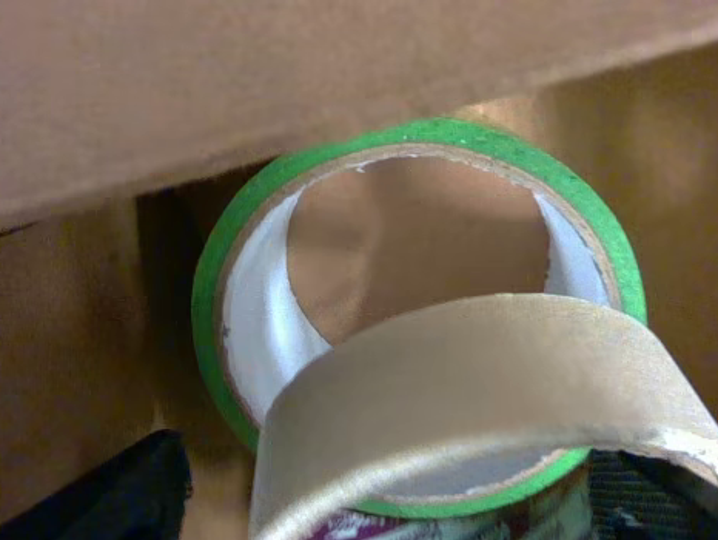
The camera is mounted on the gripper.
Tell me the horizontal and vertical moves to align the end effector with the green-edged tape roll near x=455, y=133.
0.010 m to the right and 0.058 m up, then it's aligned.
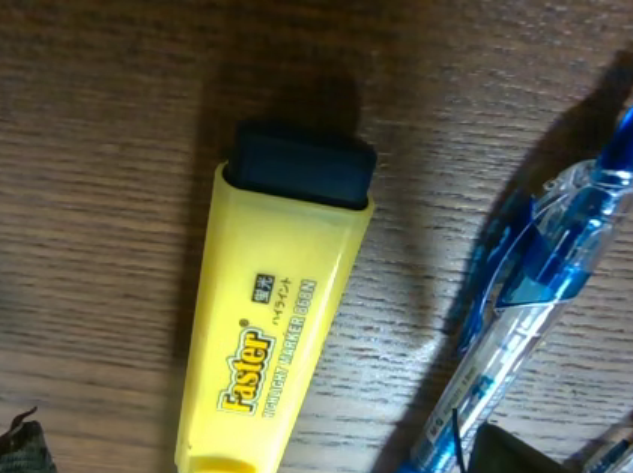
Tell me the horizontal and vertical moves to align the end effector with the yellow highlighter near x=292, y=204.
0.005 m to the right and 0.049 m up, then it's aligned.
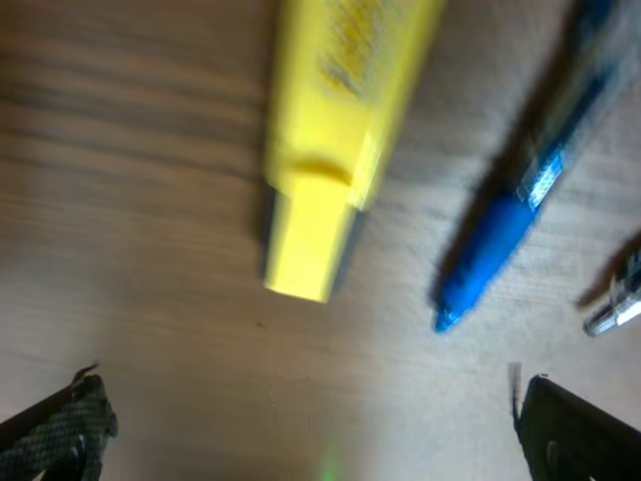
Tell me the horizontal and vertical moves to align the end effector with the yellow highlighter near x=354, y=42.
0.007 m to the right and 0.071 m up, then it's aligned.
